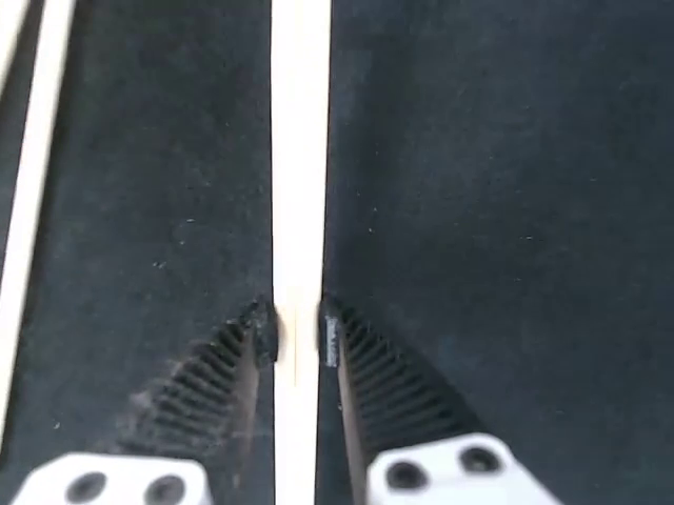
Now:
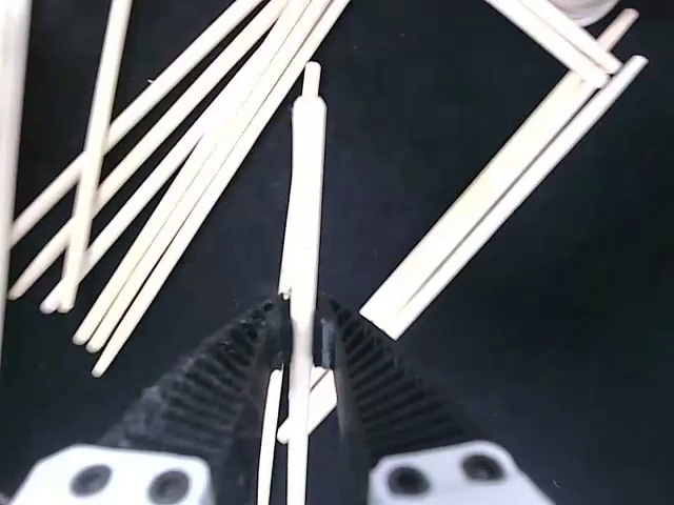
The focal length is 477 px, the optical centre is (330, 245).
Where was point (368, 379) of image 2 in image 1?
on the gripper
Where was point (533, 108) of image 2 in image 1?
out of view
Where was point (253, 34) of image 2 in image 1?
out of view
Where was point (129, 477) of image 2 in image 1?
on the gripper
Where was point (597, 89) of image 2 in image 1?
out of view
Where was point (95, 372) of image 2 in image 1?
out of view
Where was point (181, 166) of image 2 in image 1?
out of view
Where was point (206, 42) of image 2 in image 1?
out of view
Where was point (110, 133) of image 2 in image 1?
out of view
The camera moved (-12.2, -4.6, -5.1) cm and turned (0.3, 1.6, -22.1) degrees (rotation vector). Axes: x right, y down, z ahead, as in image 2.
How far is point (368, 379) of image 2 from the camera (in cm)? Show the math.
In image 1: it moves with the camera, so can't triangulate
Depth by eye ≈ 10.1 cm
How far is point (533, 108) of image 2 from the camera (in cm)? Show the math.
In image 1: out of view, so can't triangulate
Depth by eye ≈ 17.6 cm
